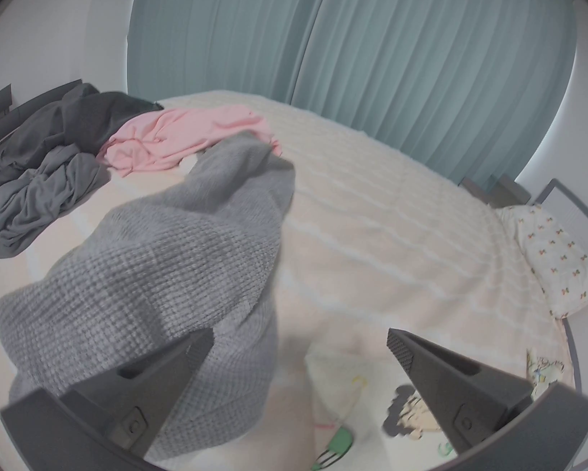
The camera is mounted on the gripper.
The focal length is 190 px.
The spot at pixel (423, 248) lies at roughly 10 inches from the camera.
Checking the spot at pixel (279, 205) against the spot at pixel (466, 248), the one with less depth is the spot at pixel (279, 205).
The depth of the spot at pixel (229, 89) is 41 inches.
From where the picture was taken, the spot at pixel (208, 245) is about 4 inches away.
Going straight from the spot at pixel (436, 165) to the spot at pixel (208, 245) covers 57 inches.
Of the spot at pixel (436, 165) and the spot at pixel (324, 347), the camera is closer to the spot at pixel (324, 347).
